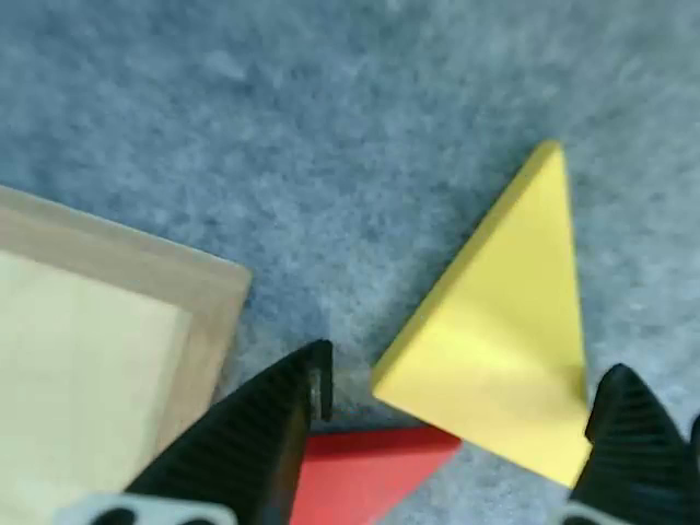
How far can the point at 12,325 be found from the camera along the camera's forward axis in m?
0.118

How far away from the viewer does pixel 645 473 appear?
0.081 m

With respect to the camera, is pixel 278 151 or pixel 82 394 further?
pixel 82 394

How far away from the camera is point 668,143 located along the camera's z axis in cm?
10.0

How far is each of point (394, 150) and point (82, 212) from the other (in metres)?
0.069

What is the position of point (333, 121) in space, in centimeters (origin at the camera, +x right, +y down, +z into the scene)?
(-0.6, -2.8, 10.0)

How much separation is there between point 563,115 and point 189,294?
0.087 meters

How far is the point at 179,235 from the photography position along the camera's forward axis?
0.365 feet

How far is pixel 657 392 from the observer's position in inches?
4.94

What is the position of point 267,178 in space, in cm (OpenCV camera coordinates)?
(-2.0, -1.8, 10.5)

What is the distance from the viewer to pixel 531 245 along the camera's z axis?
0.102 metres

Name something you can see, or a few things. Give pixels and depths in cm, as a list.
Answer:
- yellow triangle [503,317]: 11.0 cm

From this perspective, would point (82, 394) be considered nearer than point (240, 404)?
No

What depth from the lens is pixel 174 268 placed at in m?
0.107

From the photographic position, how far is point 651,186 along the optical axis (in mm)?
103

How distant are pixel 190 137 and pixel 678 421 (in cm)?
13.9

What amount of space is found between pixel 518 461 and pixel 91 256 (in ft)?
0.369
